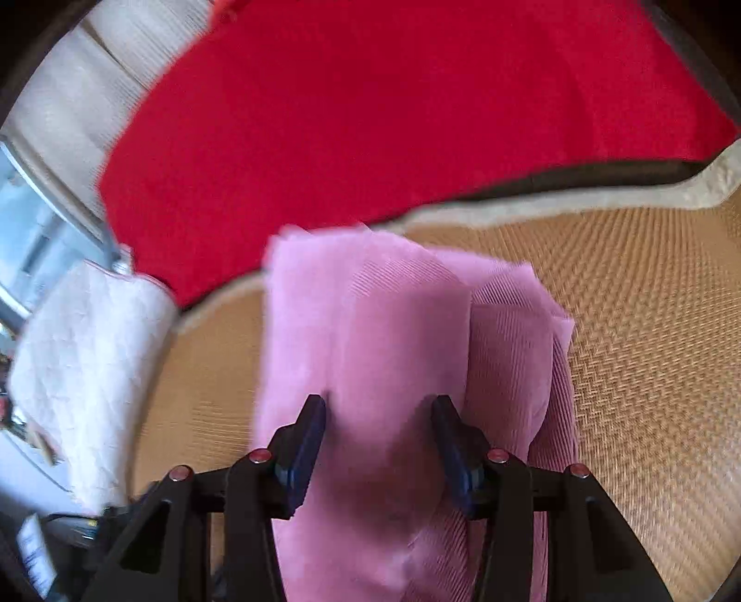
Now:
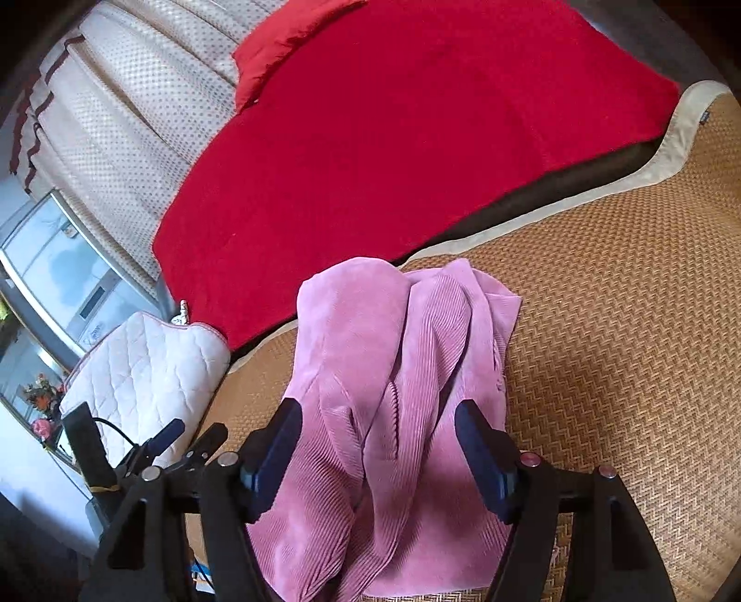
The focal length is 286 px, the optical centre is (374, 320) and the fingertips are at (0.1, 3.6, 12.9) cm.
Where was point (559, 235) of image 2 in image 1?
[602, 237]
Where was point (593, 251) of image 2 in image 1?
[638, 265]
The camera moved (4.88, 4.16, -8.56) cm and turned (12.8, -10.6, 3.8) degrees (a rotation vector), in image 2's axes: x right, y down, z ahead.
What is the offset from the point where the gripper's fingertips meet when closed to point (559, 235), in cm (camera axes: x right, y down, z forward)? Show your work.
Match in image 1: (602, 237)
Lens distortion: too large to triangulate
Depth by eye ≈ 25.2 cm
Right of the camera ≈ 20.2 cm
Down from the camera ≈ -9.3 cm
Offset = (right, down, depth) − fingertips = (20.2, -9.3, 25.2) − (0.1, 3.6, 12.9) = (20.1, -12.9, 12.3) cm
If I closed now, would that point be between the fingertips? no
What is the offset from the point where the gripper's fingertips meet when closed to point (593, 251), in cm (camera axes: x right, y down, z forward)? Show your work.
Match in image 1: (638, 265)
Lens distortion: too large to triangulate
Depth by eye ≈ 20.7 cm
Right of the camera ≈ 20.9 cm
Down from the camera ≈ -6.6 cm
Offset = (right, down, depth) − fingertips = (20.9, -6.6, 20.7) − (0.1, 3.6, 12.9) = (20.8, -10.2, 7.8) cm
If I closed now, would that point be between the fingertips? no
